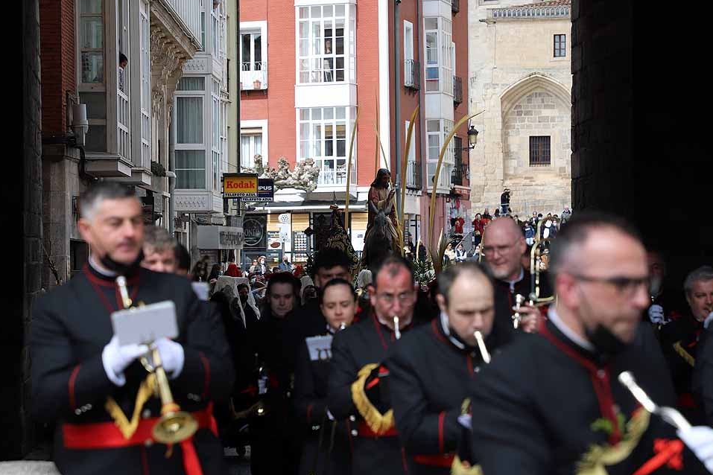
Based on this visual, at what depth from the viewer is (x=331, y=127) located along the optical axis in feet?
159

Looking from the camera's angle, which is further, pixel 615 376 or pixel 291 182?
pixel 291 182

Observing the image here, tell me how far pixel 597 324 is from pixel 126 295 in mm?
1911

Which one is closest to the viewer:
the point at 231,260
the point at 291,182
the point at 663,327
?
the point at 663,327

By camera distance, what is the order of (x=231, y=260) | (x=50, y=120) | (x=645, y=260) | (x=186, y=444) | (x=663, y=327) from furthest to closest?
(x=231, y=260), (x=50, y=120), (x=663, y=327), (x=186, y=444), (x=645, y=260)

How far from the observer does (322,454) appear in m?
7.37

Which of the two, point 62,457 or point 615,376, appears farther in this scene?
point 62,457

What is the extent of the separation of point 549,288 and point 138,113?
59.8 feet

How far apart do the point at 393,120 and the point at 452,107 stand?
5599 mm

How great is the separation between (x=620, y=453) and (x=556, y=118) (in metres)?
69.6

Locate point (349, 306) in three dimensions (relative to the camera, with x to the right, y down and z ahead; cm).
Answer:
(-4, 37, 781)

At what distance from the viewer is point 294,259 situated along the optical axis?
39.0m

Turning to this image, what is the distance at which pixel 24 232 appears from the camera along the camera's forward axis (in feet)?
38.5

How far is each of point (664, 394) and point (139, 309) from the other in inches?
64.3

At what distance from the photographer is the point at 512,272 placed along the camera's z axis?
299 inches

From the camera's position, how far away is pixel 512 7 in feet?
238

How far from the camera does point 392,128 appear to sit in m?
48.3

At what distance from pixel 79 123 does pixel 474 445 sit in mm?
17413

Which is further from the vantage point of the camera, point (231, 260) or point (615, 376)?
point (231, 260)

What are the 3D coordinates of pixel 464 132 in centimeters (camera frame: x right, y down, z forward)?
(442, -432, 5896)

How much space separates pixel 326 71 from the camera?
48.2 meters

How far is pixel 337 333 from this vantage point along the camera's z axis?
6844 millimetres

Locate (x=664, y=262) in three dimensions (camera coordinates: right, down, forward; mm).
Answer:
(2551, 206, 11972)
